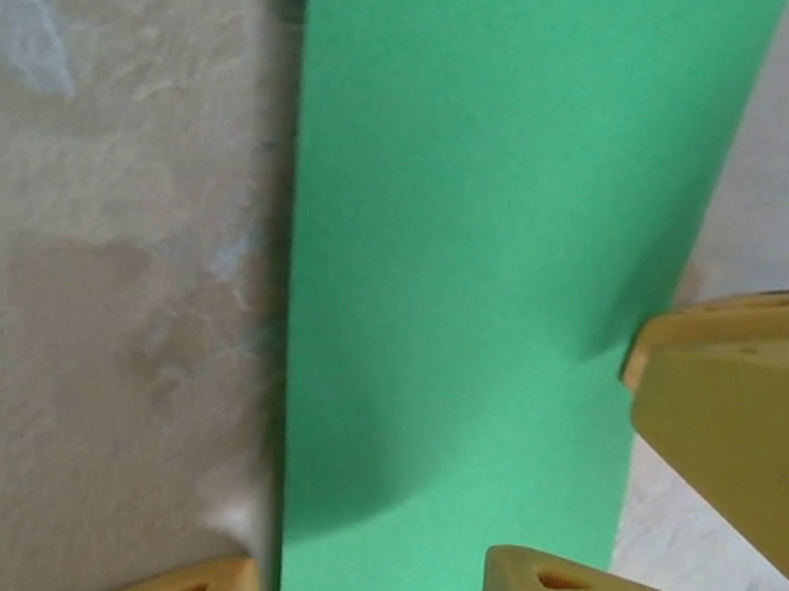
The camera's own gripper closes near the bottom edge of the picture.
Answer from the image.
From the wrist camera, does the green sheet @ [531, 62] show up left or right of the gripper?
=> right
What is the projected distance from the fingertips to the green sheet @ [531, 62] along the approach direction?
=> 1.0 in
